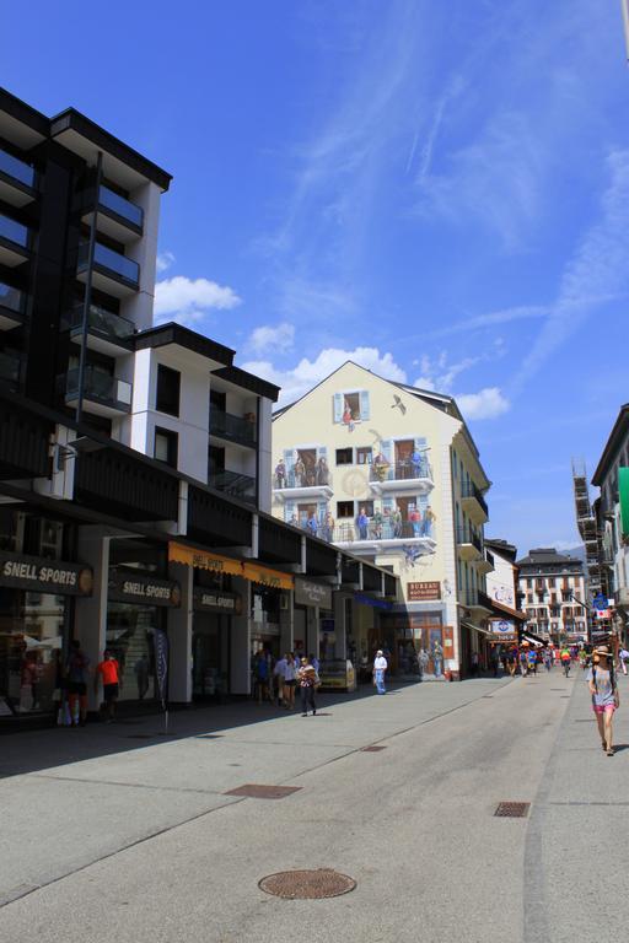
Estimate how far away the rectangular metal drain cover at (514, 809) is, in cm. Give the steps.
Opposite edges: (495, 809), (528, 810)
Real size ≈ 35.7 cm
Apparent size = √((528 - 495)² + (810 - 809)²) = 33 px
Focal length ≈ 780 px
Distance from the camera = focal length · real size / apparent size = 780 · 35.7 / 33 = 843.8 cm
